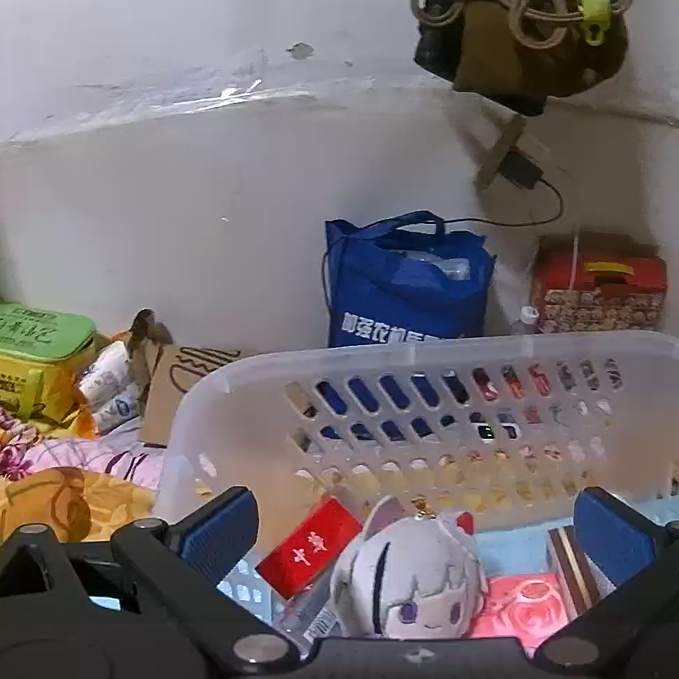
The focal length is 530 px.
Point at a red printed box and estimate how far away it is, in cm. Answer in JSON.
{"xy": [599, 290], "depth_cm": 92.4}
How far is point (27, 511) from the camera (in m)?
0.552
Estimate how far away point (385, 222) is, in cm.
84.2
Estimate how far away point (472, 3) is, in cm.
50.9
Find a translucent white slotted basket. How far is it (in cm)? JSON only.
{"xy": [556, 360], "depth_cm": 28.7}
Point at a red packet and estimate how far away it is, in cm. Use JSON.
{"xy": [310, 551], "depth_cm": 24.0}
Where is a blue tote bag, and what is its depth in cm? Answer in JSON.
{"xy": [408, 283], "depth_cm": 77.1}
